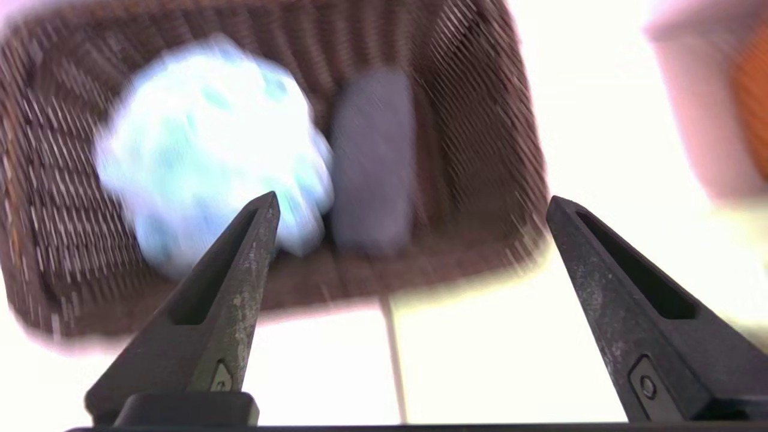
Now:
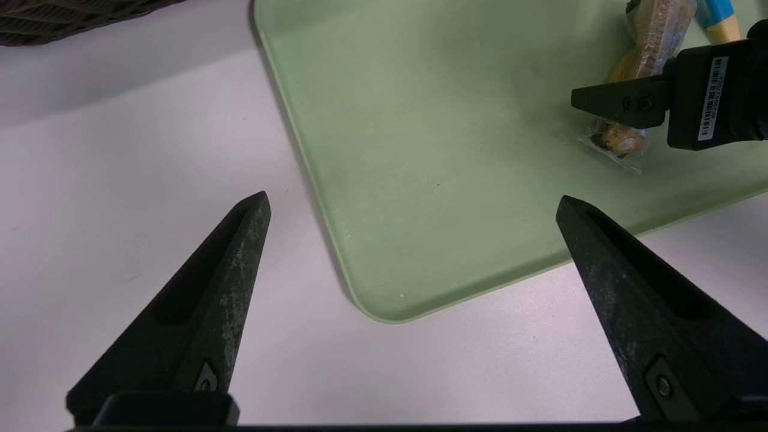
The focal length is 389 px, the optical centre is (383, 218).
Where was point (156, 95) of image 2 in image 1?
[278, 330]
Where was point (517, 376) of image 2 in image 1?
out of view
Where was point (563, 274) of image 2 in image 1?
out of view
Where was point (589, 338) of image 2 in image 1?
out of view
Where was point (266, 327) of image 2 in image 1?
out of view
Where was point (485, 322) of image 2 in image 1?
out of view
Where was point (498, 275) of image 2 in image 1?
out of view
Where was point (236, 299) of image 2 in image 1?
on the gripper
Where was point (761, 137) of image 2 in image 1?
out of view
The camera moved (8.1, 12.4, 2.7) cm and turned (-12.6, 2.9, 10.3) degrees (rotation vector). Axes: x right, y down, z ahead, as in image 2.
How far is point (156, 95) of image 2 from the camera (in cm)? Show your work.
Match in image 1: (278, 330)
Lens distortion: small
Corrected for the turn = (278, 330) rotated by (12.6, -2.9, -10.3) degrees = (275, 261)
Disparity in y = 261 - 95 = 166 px
Pixels from centre = 261 - 218 = 43 px
Depth = (focal length * move down - pixels from centre * move ahead) / disparity = (389 * 12.4 - 43 * 2.7) / 166 = (4823.6 - 116.1) / 166 = 4707.5 / 166 = 28.4 cm
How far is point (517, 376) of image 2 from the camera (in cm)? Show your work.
Match in image 1: out of view, so can't triangulate
Estimated depth: about 30.0 cm
